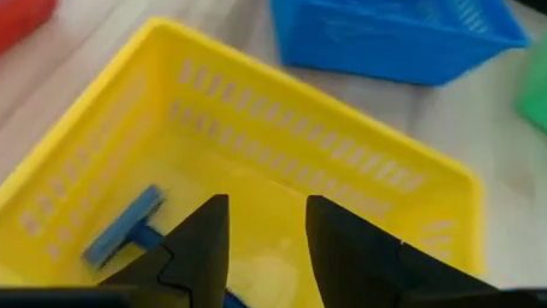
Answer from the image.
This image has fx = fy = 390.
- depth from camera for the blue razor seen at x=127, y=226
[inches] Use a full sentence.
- Relative to the camera, the blue razor seen at x=127, y=226 sits at a depth of 5.8 inches.
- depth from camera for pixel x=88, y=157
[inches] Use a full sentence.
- Relative to the camera, pixel x=88, y=157 sits at a depth of 5.4 inches.
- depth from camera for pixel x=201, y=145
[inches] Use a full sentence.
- Relative to the camera, pixel x=201, y=145 sits at a depth of 7.5 inches.
